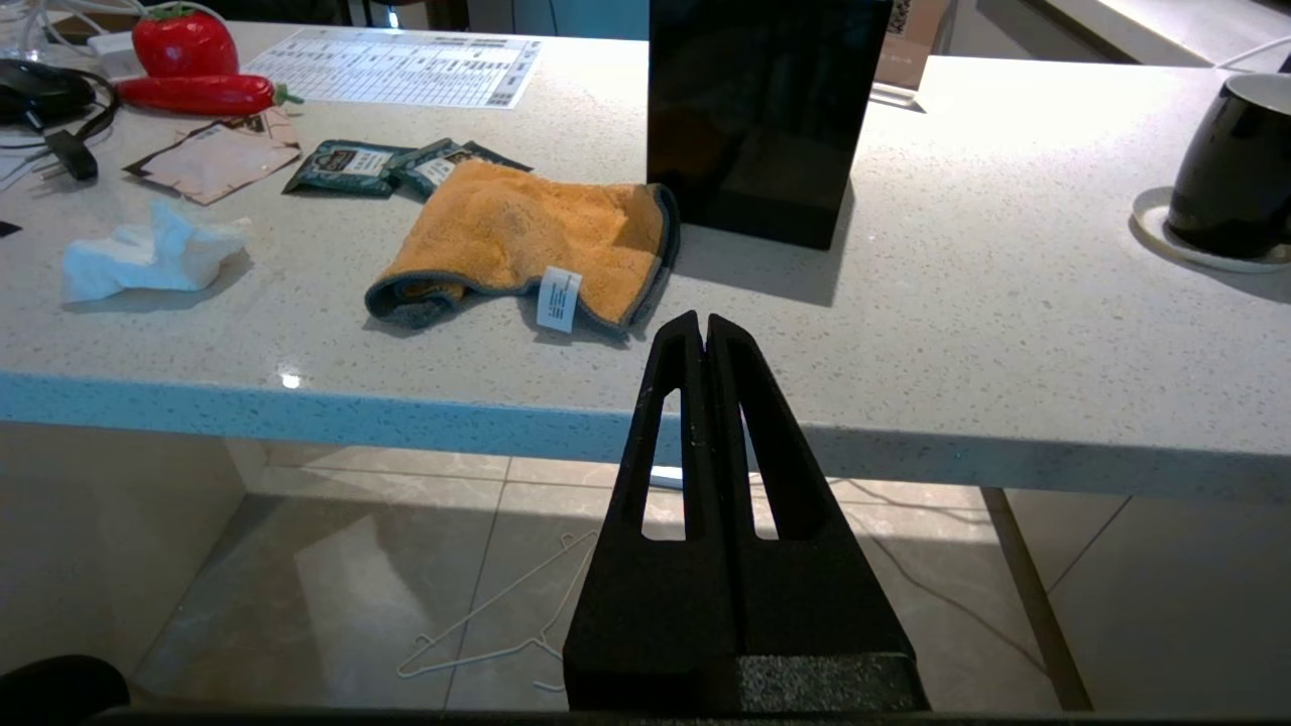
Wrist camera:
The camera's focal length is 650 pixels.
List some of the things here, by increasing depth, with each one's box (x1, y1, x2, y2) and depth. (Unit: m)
- white printed paper: [537, 266, 582, 333], 0.361 m
- crumpled white tissue: [63, 200, 251, 302], 0.377 m
- black rectangular panel: [648, 0, 893, 249], 0.406 m
- orange cleaning cloth: [365, 160, 680, 335], 0.408 m
- black mug: [1166, 74, 1291, 258], 0.428 m
- green snack packet: [390, 138, 533, 199], 0.495 m
- white saucer: [1133, 187, 1291, 274], 0.503 m
- green snack packet: [282, 140, 412, 198], 0.505 m
- white printed paper: [0, 133, 54, 191], 0.509 m
- black computer mouse: [0, 58, 96, 130], 0.548 m
- red chili pepper: [116, 75, 302, 116], 0.574 m
- red chili pepper: [131, 3, 239, 78], 0.578 m
- white printed paper: [243, 27, 544, 109], 0.698 m

